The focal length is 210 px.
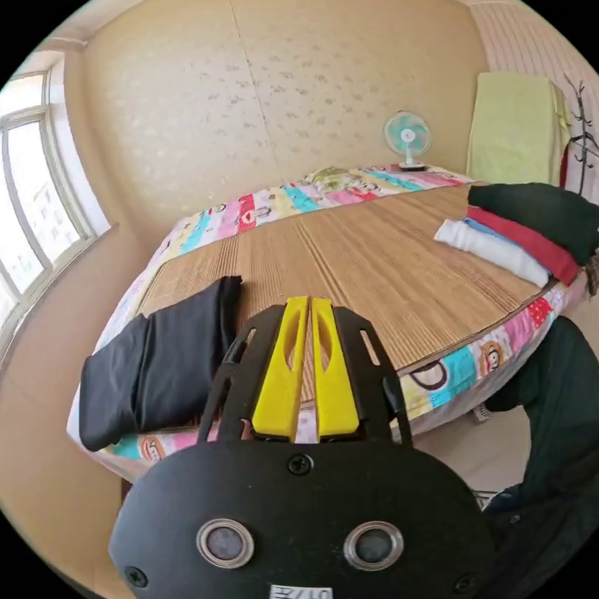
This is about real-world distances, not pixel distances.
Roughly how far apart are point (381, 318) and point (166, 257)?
3.874ft

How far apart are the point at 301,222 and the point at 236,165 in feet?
3.562

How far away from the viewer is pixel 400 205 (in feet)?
2.940

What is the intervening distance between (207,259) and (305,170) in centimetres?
127.2

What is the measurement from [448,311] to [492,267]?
0.285 m

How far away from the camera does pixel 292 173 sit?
5.290 ft

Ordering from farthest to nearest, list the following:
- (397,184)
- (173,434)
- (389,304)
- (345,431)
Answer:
(397,184), (389,304), (173,434), (345,431)

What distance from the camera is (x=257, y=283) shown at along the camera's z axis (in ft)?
2.156

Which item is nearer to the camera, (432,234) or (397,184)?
(432,234)

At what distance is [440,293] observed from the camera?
0.448 m

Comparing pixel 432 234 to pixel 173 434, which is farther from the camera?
pixel 432 234

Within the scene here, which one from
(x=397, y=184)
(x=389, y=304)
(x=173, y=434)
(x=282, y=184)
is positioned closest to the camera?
(x=173, y=434)

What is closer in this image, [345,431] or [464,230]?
[345,431]

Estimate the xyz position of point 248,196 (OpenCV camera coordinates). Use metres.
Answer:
(-0.444, -0.875, 1.624)

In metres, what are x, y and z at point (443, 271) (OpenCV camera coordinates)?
(0.410, -0.082, 0.503)

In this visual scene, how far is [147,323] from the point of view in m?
0.498

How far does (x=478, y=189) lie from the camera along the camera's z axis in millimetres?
459

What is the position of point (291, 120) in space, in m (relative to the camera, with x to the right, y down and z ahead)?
(-0.086, -1.459, 1.334)

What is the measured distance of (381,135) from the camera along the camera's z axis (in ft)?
4.764

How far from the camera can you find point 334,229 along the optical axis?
82.4cm

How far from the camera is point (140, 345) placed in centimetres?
44.4

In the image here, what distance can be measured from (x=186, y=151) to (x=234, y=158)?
1.403 ft

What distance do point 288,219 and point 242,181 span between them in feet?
3.101
